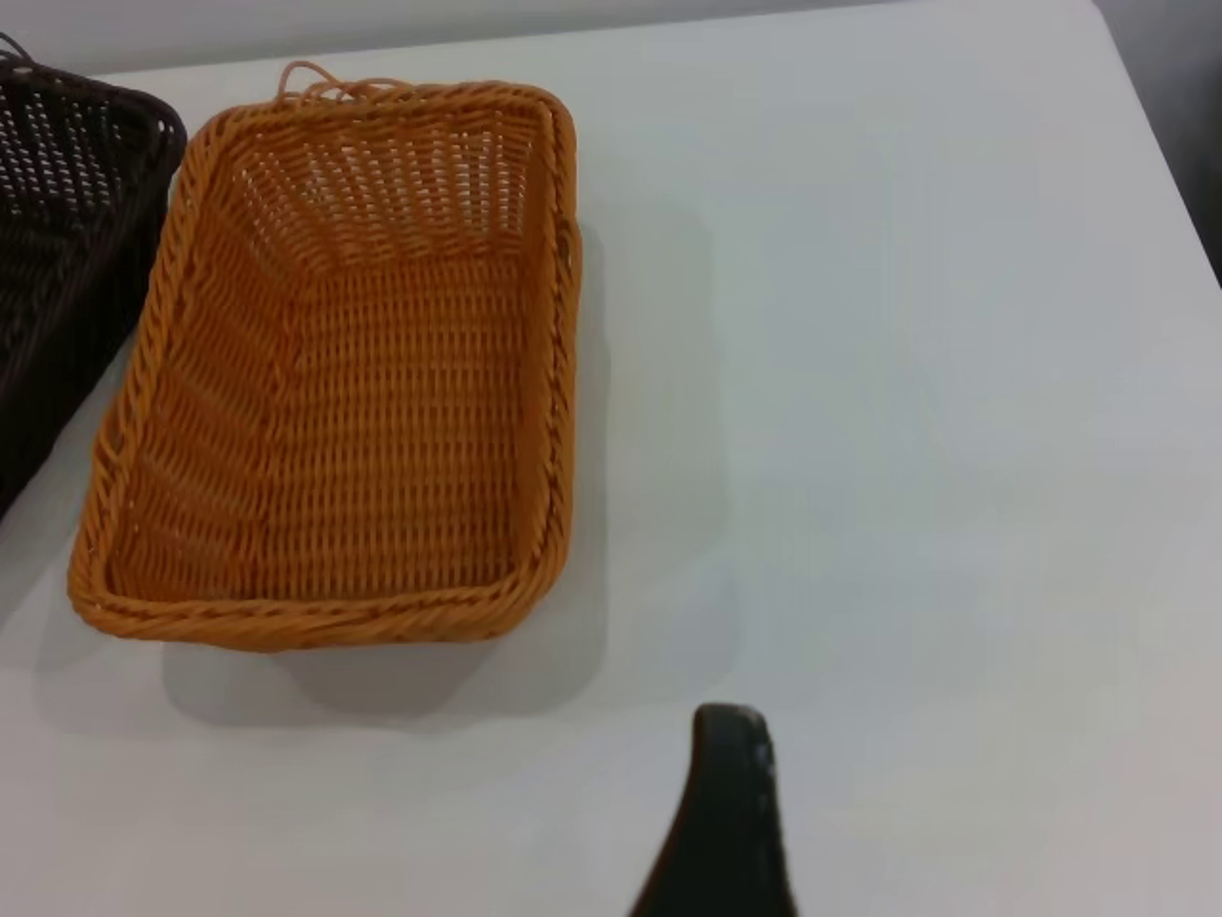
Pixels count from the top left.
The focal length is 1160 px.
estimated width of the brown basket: 203 millimetres
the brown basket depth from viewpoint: 608 millimetres
